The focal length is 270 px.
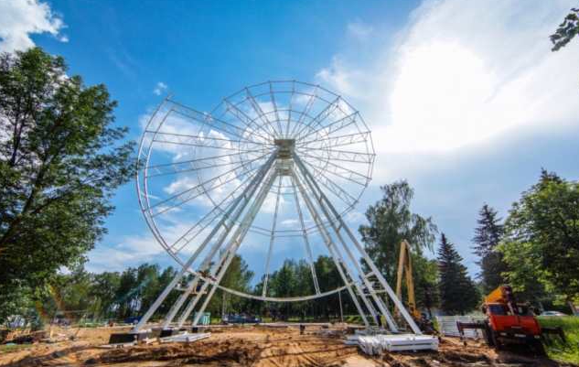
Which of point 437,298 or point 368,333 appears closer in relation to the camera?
point 368,333

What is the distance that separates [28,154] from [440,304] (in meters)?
52.0

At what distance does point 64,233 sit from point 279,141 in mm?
12179

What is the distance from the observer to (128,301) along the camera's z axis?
235ft

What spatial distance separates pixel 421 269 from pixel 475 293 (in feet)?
64.4

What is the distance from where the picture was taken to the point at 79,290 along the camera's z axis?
204ft

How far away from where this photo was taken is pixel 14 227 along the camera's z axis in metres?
9.38

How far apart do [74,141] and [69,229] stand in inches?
139

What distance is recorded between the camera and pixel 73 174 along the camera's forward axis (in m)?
11.0

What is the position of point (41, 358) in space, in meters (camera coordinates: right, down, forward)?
(-9.84, 6.95, 10.79)

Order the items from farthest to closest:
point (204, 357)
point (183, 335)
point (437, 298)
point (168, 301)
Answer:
point (168, 301)
point (437, 298)
point (183, 335)
point (204, 357)

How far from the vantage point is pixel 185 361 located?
30.4 ft

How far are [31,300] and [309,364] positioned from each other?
22010 millimetres

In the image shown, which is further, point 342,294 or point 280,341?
point 342,294

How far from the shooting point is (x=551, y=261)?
52.7ft

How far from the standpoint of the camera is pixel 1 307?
1757cm

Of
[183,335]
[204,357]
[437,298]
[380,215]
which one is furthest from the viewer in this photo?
[437,298]

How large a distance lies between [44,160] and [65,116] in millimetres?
1899

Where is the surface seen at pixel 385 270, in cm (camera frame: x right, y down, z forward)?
(1097, 990, 3076)

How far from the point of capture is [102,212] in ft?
39.1

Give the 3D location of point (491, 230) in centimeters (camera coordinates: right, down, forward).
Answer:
(3523, 813, 4695)

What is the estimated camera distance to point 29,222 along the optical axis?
9.84 meters

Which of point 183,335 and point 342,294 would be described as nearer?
point 183,335
